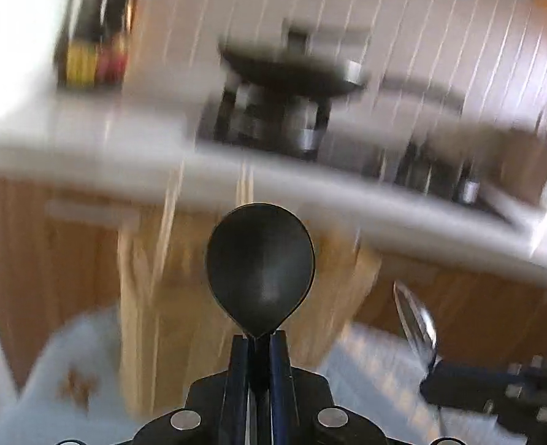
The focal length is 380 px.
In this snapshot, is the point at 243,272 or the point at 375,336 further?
the point at 375,336

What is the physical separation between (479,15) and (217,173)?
101.7cm

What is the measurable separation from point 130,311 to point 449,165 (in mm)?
784

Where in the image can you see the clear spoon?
(415, 320)

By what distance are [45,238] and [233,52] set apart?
0.44 metres

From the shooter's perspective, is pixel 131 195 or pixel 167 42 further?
pixel 167 42

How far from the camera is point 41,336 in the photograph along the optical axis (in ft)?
1.90

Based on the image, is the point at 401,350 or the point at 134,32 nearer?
the point at 401,350

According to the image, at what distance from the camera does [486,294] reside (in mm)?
651

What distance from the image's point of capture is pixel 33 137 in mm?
422

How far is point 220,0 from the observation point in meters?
0.85

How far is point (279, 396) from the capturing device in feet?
0.28

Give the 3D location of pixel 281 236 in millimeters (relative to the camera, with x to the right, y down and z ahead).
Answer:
(2, 4, 117)

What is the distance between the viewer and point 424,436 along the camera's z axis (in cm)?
31.6

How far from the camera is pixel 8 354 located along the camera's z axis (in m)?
0.60

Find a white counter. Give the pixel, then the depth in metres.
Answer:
(323, 191), 0.512 metres

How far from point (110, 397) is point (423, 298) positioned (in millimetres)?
544

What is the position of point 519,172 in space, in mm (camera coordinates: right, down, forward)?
(754, -167, 975)

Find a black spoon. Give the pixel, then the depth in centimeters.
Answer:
(260, 272), 11.5 centimeters

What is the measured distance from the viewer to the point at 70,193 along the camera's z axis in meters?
0.45

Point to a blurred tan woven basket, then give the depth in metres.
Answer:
(164, 332), 0.214 metres
